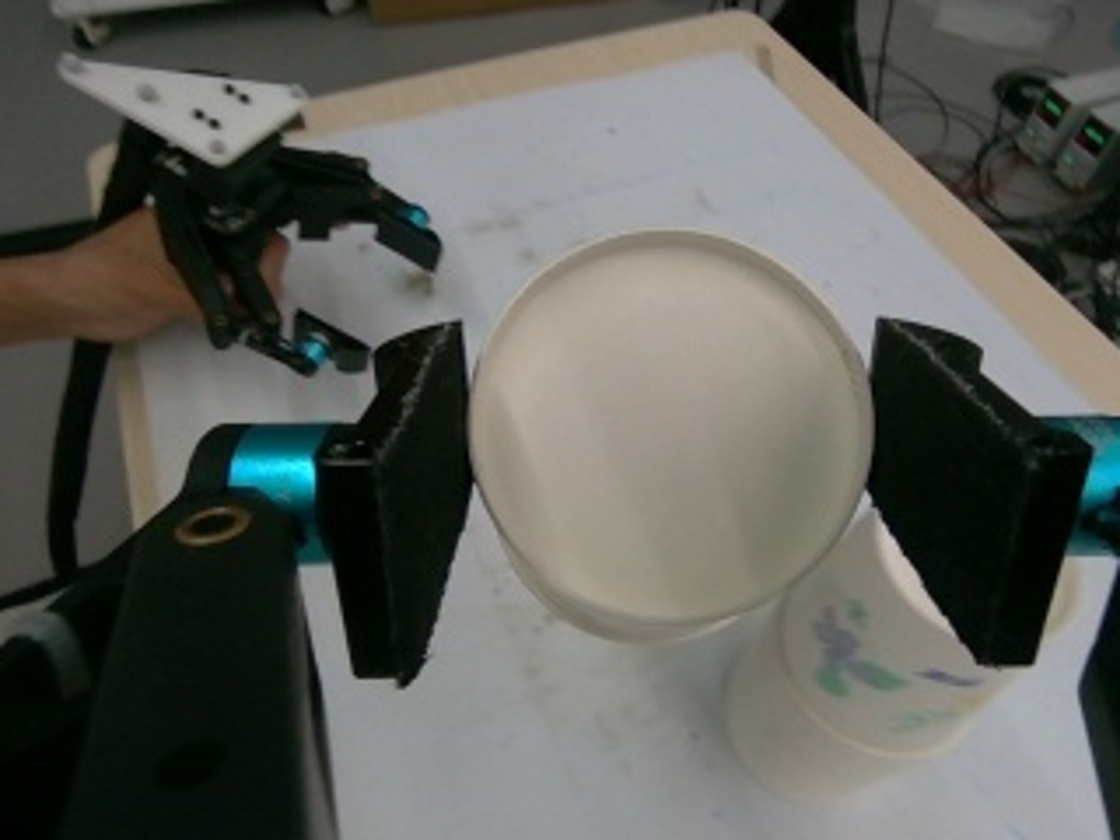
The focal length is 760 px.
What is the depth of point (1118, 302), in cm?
141.1
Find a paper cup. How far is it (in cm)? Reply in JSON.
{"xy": [673, 397], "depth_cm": 10.5}
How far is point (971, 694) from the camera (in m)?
0.200
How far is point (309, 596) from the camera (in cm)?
36.1
